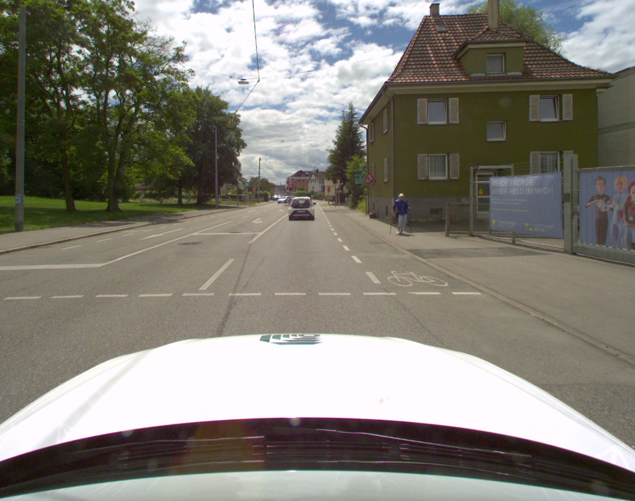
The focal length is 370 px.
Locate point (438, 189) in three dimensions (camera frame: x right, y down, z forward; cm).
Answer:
(598, -305, 1884)

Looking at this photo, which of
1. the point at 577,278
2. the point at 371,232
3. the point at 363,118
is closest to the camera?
the point at 577,278

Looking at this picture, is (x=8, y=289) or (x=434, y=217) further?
(x=434, y=217)

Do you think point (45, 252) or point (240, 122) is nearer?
point (45, 252)

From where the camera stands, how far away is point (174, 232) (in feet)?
52.7

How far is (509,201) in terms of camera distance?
11363 mm

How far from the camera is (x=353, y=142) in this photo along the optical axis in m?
66.3

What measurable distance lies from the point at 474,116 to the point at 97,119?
26324mm

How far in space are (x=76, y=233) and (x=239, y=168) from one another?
1389 inches

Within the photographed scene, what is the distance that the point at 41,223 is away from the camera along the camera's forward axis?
18141mm

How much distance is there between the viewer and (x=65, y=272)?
7.59m

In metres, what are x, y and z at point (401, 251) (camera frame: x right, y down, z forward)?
(2.26, -0.03, 10.55)

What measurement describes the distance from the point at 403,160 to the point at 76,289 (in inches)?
625

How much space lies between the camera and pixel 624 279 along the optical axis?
279 inches

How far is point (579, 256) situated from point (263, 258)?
24.2 ft

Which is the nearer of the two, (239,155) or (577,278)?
(577,278)

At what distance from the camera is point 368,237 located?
1393 cm

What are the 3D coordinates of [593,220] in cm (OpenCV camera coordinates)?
(627, -75, 906)

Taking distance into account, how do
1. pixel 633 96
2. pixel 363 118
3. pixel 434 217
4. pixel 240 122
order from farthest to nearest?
pixel 240 122
pixel 633 96
pixel 363 118
pixel 434 217

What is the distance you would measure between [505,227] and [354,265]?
19.8ft

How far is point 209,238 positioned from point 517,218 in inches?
393

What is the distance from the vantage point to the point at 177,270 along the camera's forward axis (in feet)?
25.3

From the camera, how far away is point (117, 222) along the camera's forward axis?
21.7m
